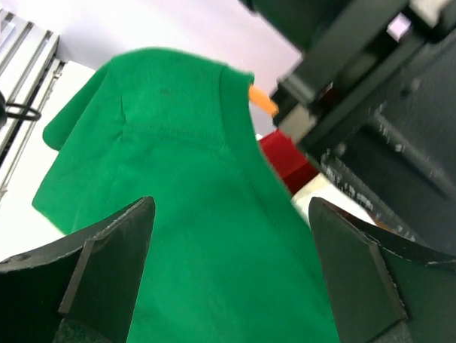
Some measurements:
what's the side-to-side gap from the fingers to the green t-shirt at pixel x=158, y=126
1: right by 0.049 meters
2: left by 0.049 meters
2: left by 0.049 meters

find the forward offset of the green t-shirt at pixel x=158, y=126 from the fingertips along the approach axis
1: 0.104 meters
2: 0.068 meters
2: 0.068 meters

